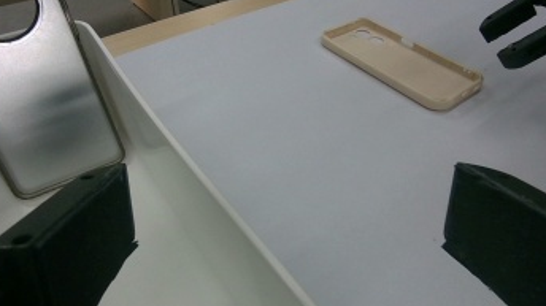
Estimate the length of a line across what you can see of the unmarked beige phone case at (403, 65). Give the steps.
Physical size ≈ 17.2 cm
Endpoints: (329, 30), (468, 97)
Apparent size = √((468 - 329)² + (97 - 30)²) = 154 px
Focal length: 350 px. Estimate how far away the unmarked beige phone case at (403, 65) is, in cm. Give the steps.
Distance = focal length · physical size / apparent size = 350 · 17.2 / 154 = 39.1 cm
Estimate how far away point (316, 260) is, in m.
0.215
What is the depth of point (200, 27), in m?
0.484
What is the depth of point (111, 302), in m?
0.198
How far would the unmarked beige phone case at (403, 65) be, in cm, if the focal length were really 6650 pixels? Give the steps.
Distance = focal length · physical size / apparent size = 6650 · 17.2 / 154 = 742.7 cm
